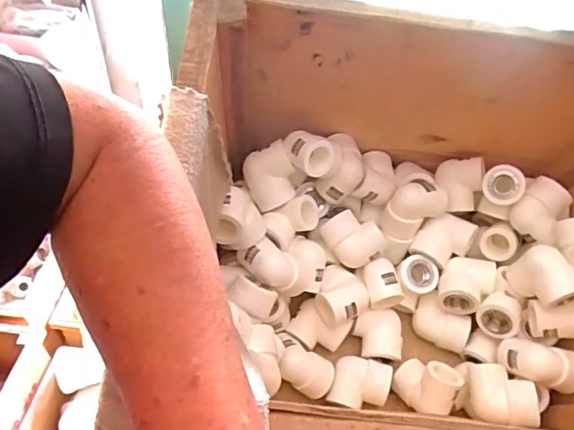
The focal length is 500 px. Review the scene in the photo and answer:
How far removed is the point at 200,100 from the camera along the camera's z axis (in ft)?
1.062

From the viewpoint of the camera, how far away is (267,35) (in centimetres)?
37.8

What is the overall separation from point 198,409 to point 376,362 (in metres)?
0.313

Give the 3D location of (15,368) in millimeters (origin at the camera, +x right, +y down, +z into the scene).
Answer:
(-547, 309, 1014)

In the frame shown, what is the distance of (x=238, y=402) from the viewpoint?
226 mm

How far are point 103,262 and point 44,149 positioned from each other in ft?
0.183

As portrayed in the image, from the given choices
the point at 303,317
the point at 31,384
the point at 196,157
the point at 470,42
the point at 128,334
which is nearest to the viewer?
the point at 128,334

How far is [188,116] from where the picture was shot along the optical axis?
1.047 ft

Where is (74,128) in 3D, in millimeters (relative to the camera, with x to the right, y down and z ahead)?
(-99, -40, 233)

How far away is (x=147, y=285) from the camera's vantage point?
0.753ft

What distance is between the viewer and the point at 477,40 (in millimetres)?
370

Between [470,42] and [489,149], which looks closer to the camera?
[470,42]

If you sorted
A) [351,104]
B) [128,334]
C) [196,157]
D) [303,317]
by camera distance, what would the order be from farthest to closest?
[303,317] > [351,104] > [196,157] > [128,334]

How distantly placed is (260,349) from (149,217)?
203 millimetres

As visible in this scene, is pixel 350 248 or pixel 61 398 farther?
pixel 61 398

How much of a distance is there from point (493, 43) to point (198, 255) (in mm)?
280

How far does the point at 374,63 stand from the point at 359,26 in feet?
0.159

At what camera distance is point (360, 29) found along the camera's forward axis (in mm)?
360

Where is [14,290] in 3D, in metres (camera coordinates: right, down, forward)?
(-0.657, 0.181, 1.216)

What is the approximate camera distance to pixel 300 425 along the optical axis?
10.58 inches

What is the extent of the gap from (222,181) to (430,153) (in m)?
0.241

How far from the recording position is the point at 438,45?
37.5 cm

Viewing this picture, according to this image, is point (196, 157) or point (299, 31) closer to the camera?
point (196, 157)
